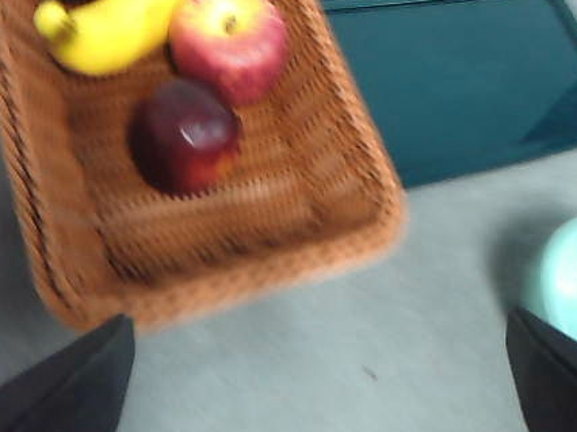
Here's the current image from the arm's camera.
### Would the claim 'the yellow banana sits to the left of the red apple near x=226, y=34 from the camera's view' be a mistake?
no

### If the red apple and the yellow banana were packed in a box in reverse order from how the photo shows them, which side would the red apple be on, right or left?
left

